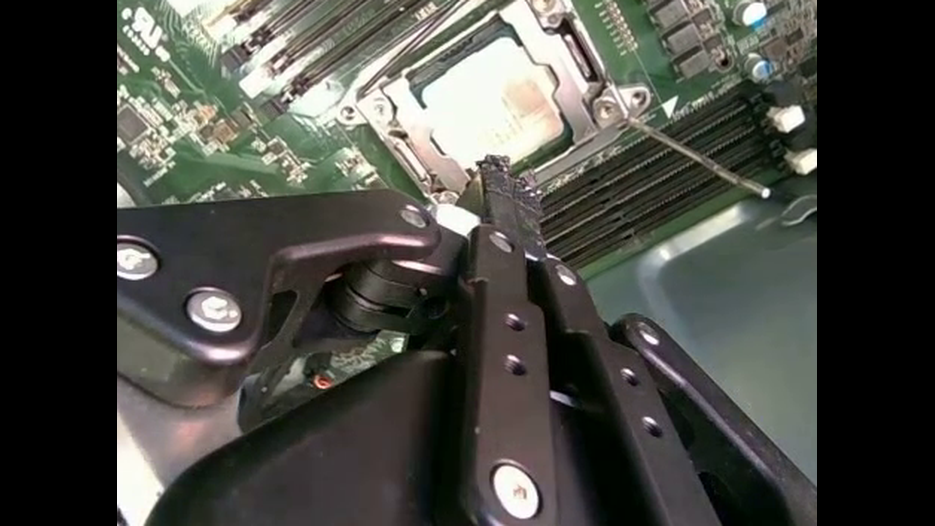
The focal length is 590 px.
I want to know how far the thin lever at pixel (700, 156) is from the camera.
23.1 cm
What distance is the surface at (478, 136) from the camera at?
21.9 cm
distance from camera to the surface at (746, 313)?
20.8 cm
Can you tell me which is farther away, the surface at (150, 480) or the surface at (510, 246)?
the surface at (510, 246)
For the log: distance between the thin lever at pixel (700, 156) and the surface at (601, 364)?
16.4 cm
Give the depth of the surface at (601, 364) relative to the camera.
9.4 cm
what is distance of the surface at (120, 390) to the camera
6.8 cm
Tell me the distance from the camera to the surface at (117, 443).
6.6 cm
